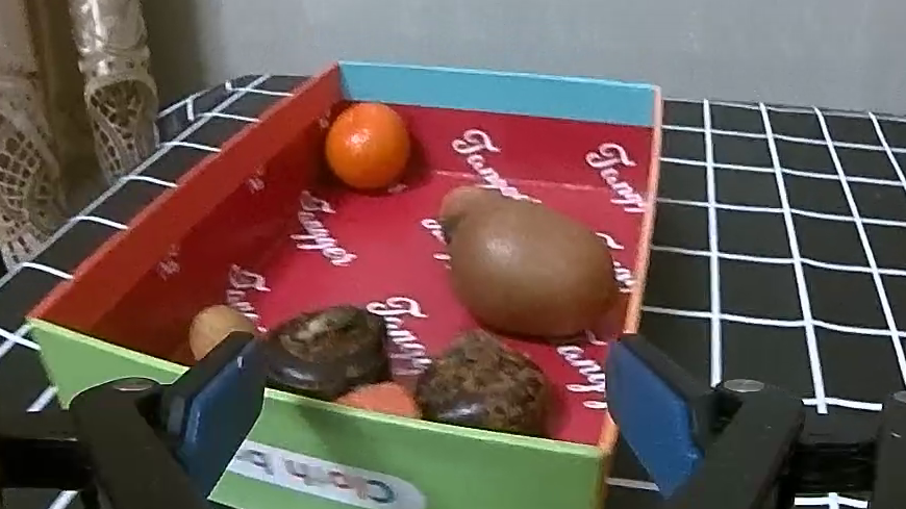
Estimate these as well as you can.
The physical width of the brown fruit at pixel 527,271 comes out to 58 mm.
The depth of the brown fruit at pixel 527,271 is 263 mm.
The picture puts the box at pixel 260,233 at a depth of 338 mm.
